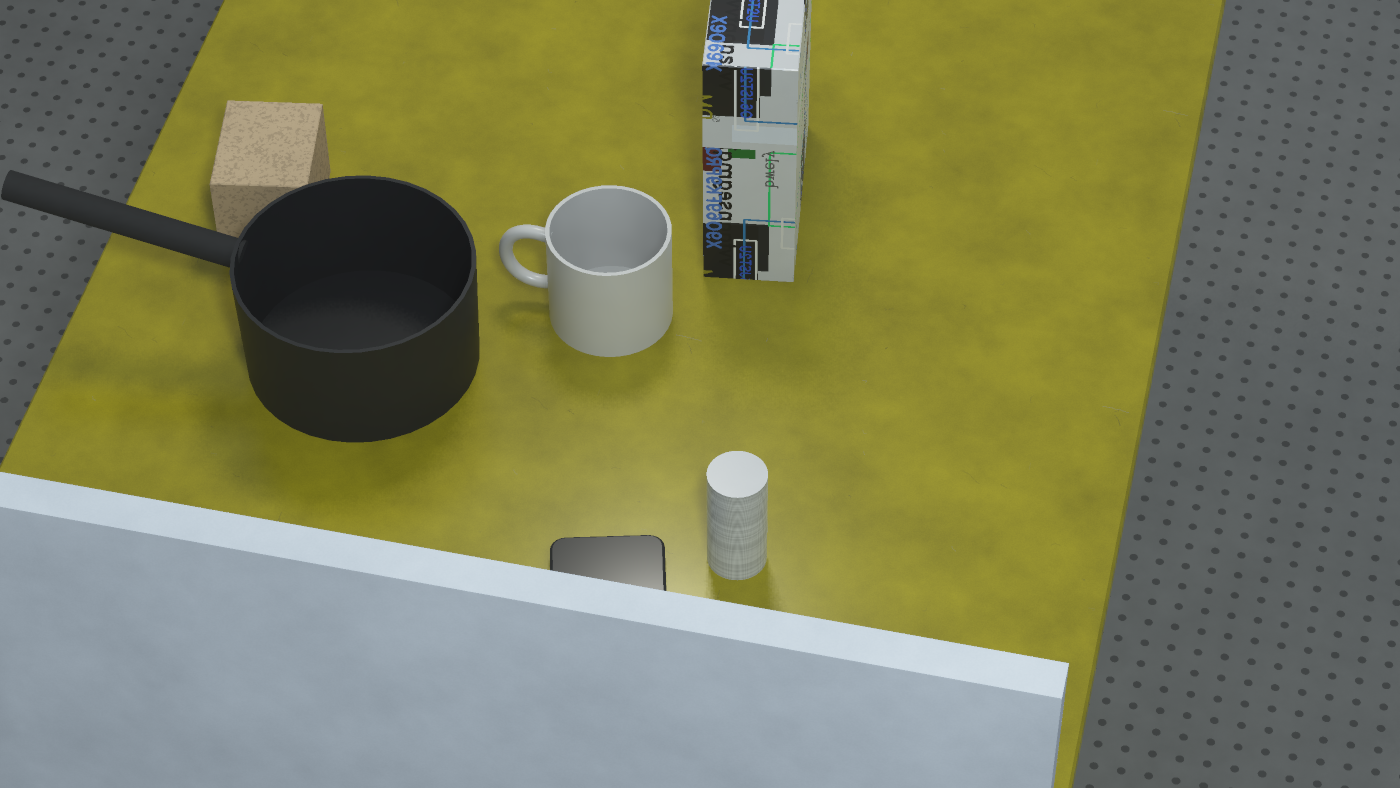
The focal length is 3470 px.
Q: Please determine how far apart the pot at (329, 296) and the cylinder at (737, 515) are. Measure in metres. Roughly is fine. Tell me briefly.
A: Taking depth into account, the pot at (329, 296) and the cylinder at (737, 515) are 0.4 m apart.
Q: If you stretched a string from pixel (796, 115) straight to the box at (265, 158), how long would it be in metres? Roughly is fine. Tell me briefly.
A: The vector from pixel (796, 115) to the box at (265, 158) has a length of 0.4 m.
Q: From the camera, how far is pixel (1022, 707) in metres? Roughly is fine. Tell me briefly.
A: In this image, the depth of pixel (1022, 707) is roughly 1.5 m.
